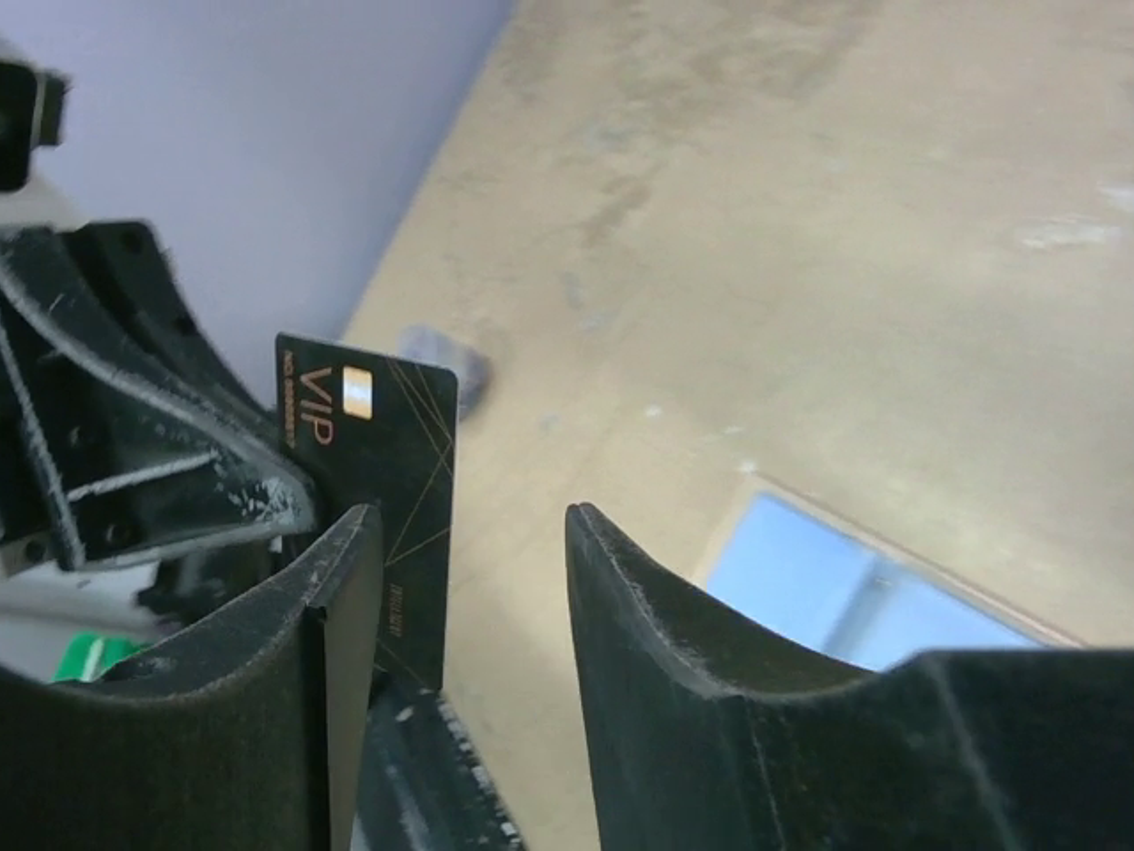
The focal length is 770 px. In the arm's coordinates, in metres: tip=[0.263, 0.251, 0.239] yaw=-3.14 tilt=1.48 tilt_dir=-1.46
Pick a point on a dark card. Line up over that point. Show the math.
Dark card: pixel (364, 403)
Where the gripper would land: (957, 683)
Error right in the image ≈ -0.030 m
Error up in the image ≈ 0.038 m
Image right, in the arm's axes = (cos(yaw), sin(yaw)) = (cos(-3.14), sin(-3.14)) = (-1.000, -0.002)
Image up, in the arm's axes = (-sin(yaw), cos(yaw)) = (0.002, -1.000)
Move = error right * image right + error up * image up = -0.030 * (-1.000, -0.002) + 0.038 * (0.002, -1.000) = (0.030, -0.038) m
Target = tip + move = (0.263, 0.251) + (0.030, -0.038) = (0.293, 0.213) m
Distance to move = sqrt(0.030^2 + (-0.038)^2) = 0.048 m
Lined up to begin with (within 0.02 m)? 0.048 >= 0.02, so no
